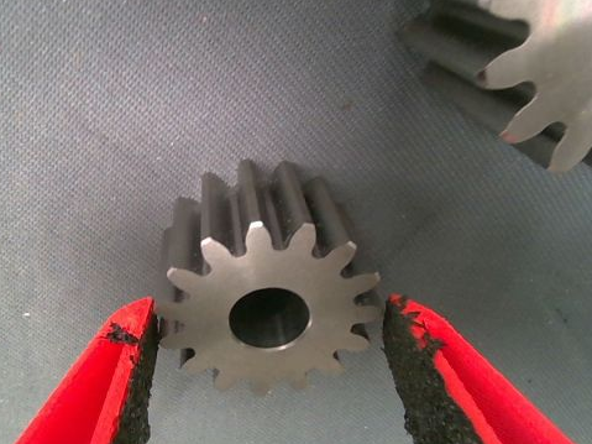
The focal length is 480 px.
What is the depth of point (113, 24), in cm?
8.5
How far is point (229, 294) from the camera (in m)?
0.08
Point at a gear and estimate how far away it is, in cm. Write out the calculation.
Pixel: (266, 308)
Opposite edges: (266, 392), (273, 176)
Size in pixels = √((273 − 266)² + (392 − 176)²) = 216 px
True size ≈ 4.4 cm
Depth = focal length × true size ÷ size in pixels = 480 × 4.4 ÷ 216 = 9.8 cm
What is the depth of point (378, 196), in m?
0.10
